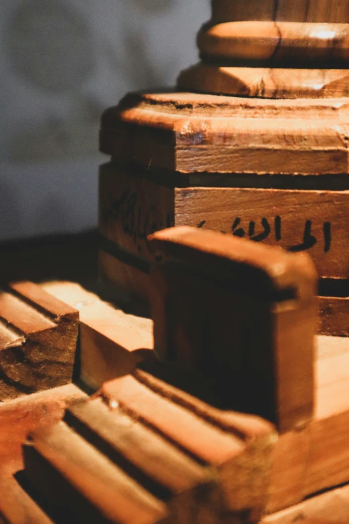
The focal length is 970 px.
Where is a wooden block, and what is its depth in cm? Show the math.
Position in the image: (239, 321)
Opposite edges: (169, 229), (309, 417)
Size in pixels = sqrt((309 - 169)^2 + (417 - 229)^2) = 234 px
Real size ≈ 8.9 cm
Distance = focal length * real size / size in pixels = 970 * 8.9 / 234 = 36.9 cm
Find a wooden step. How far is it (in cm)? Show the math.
Position in the image: (204, 438)
Opposite edges: (116, 379), (267, 483)
Size in pixels = sqrt((267 - 116)^2 + (483 - 379)^2) = 183 px
Real size ≈ 6.9 cm
Distance = focal length * real size / size in pixels = 970 * 6.9 / 183 = 36.6 cm
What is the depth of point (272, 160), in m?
0.444
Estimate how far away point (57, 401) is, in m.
0.472
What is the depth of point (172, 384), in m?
0.391
